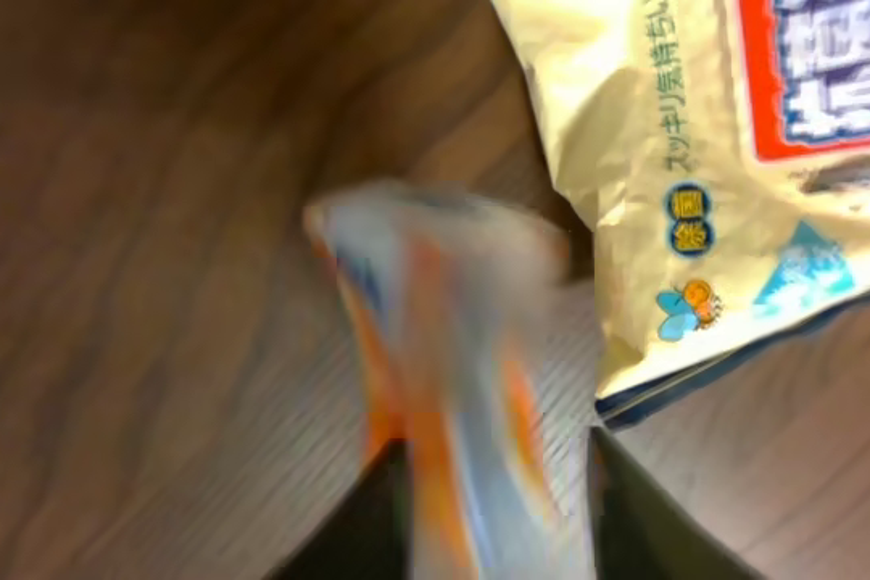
In the end effector frame, the vertical misalignment between the approach axis and the cream snack bag at <749, 161> is 1.8 inches up.
The range from the camera to the cream snack bag at <749, 161> is 5.3 inches.
Compared with the jaws, the cream snack bag at <749, 161> is off to the right.
